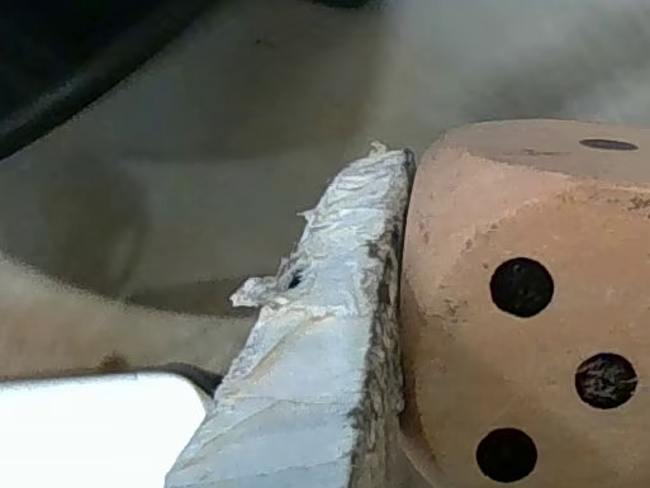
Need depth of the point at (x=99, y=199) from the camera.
Approx. 84.2 centimeters.
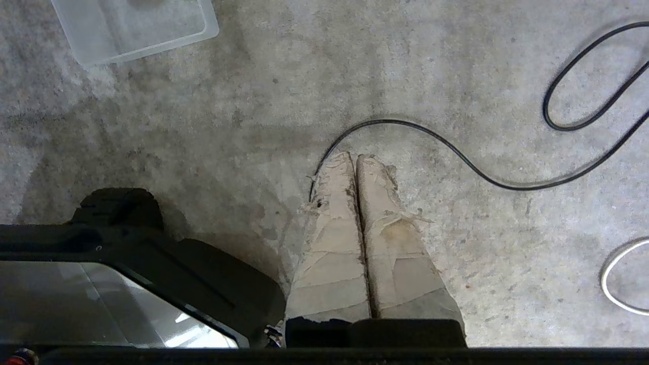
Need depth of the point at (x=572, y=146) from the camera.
Approx. 49.5 centimeters.
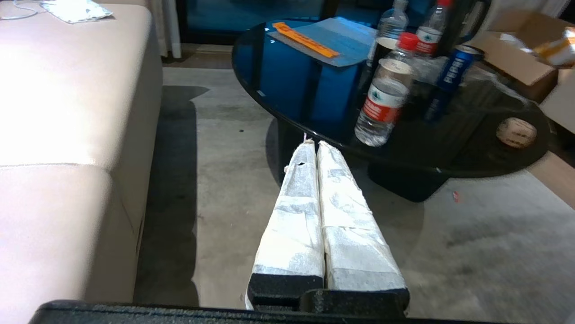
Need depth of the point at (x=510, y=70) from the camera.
Approx. 175.8 centimeters.
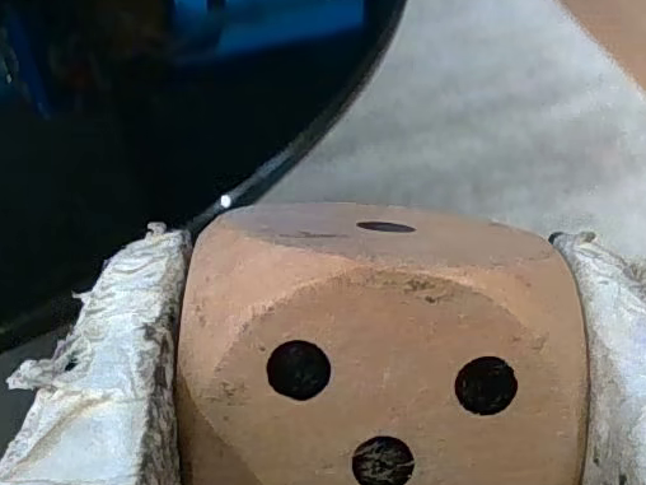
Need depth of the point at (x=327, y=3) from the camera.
Approx. 59.4 centimeters.
